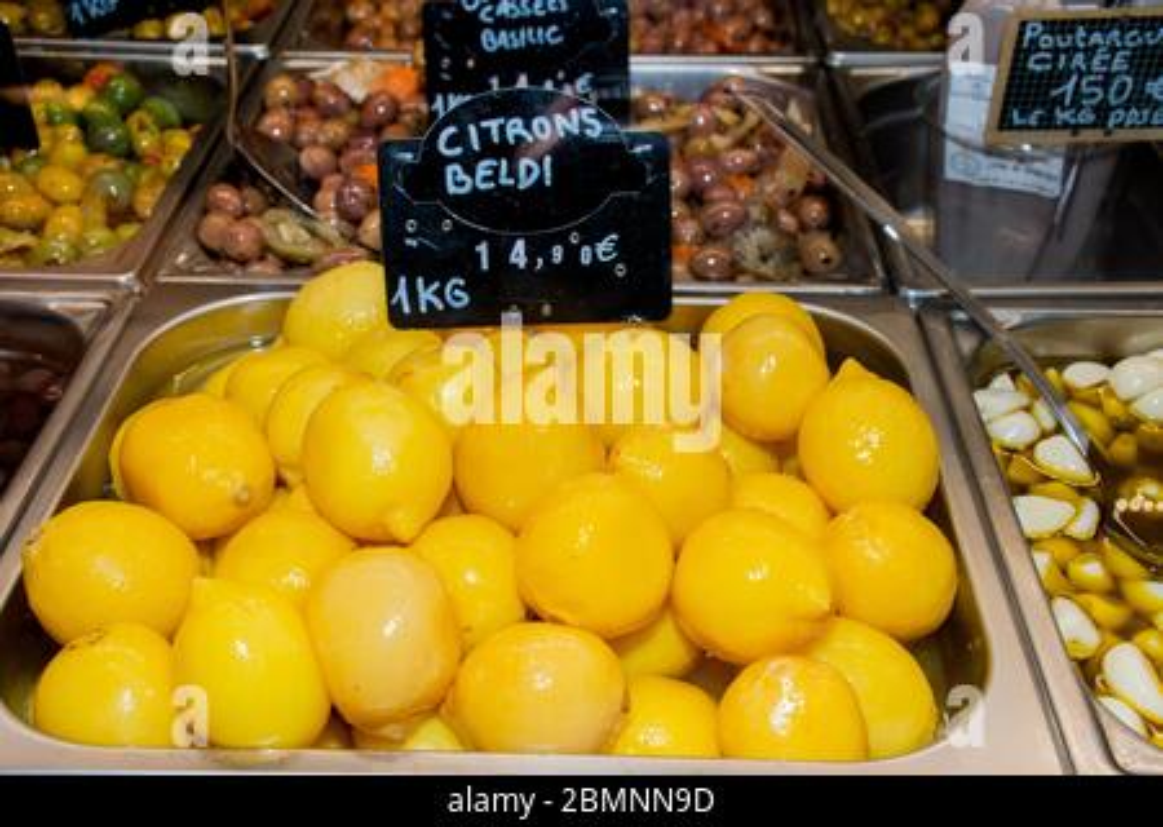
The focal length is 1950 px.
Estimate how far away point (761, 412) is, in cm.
75.6
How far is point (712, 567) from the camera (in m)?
0.68
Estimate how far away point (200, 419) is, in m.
0.73
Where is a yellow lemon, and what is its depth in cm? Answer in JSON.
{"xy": [538, 691], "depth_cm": 64.6}
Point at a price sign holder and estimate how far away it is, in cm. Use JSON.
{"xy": [525, 215], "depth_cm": 74.5}
